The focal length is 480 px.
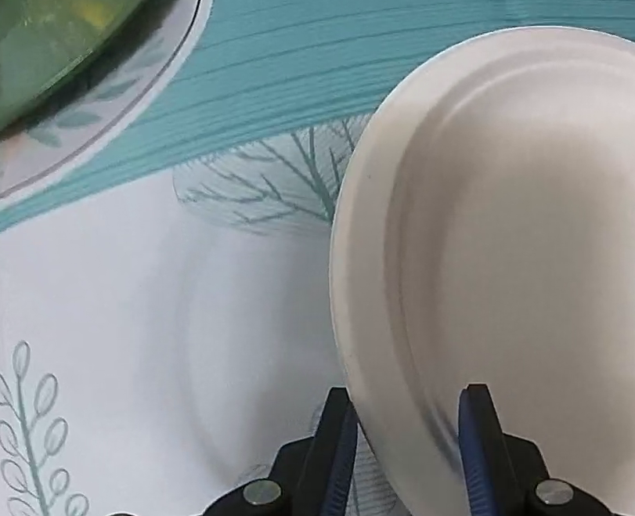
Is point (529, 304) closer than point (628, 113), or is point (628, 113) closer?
point (529, 304)

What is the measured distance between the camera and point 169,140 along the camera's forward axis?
0.591 feet

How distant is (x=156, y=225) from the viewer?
16.7 cm

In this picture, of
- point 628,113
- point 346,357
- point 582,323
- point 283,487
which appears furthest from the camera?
point 628,113

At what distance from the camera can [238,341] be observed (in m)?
0.150

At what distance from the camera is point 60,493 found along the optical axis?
0.132m

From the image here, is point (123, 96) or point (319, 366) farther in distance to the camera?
point (123, 96)

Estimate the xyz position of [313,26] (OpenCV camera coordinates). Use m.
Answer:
(-0.005, -0.105, 0.201)

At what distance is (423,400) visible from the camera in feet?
0.416

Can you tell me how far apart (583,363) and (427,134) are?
3.79 inches

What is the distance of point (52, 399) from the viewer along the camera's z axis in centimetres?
14.4

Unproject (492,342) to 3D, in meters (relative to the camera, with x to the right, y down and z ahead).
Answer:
(0.056, 0.027, 0.147)

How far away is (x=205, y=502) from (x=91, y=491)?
4.1 cm

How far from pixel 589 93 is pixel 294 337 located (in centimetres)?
15.5

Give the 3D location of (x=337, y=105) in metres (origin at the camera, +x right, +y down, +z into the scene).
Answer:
(0.007, -0.060, 0.183)

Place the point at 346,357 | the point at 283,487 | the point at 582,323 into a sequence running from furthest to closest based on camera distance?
the point at 582,323 > the point at 346,357 > the point at 283,487

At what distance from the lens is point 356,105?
18.3cm

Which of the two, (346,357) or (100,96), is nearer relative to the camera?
(346,357)

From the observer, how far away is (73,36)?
0.203 metres

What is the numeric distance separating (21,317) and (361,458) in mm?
132

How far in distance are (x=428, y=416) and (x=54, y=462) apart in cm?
12.5

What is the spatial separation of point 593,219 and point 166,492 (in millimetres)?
178

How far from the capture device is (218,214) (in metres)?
0.167
